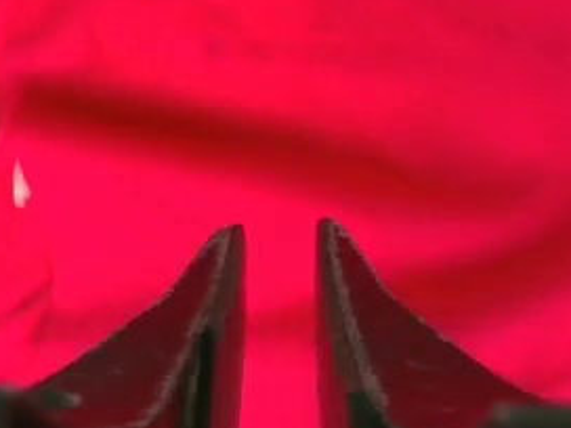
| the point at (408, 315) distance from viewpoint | 104 millimeters |
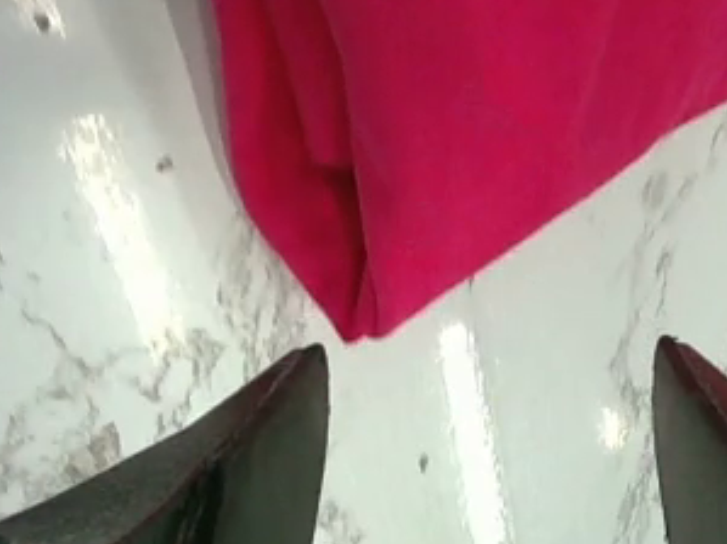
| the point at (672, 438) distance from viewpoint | 126 millimeters |
